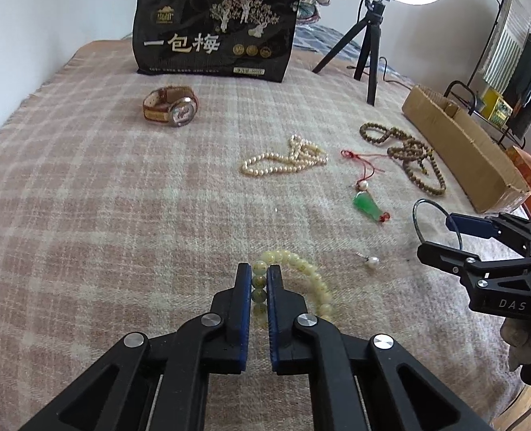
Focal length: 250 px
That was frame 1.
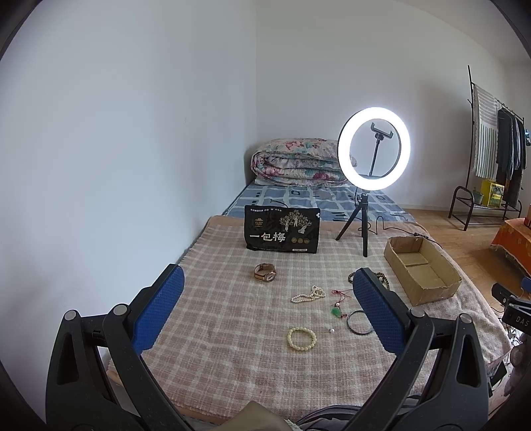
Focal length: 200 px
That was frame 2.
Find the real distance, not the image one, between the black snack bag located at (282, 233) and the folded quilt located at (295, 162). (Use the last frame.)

Straight line: 857 millimeters.

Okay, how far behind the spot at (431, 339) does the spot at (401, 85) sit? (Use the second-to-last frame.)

398 millimeters behind.

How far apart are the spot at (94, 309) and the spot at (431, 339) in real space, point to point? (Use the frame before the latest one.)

About 231 millimeters, straight-line.

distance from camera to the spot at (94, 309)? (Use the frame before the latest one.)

Looks like 113 millimeters.

